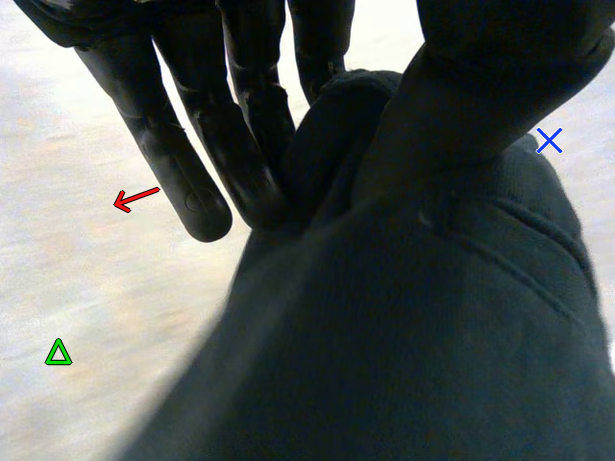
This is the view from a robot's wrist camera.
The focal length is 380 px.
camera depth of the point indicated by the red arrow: 565mm
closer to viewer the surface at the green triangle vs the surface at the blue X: the surface at the green triangle
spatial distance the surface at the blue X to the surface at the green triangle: 887mm
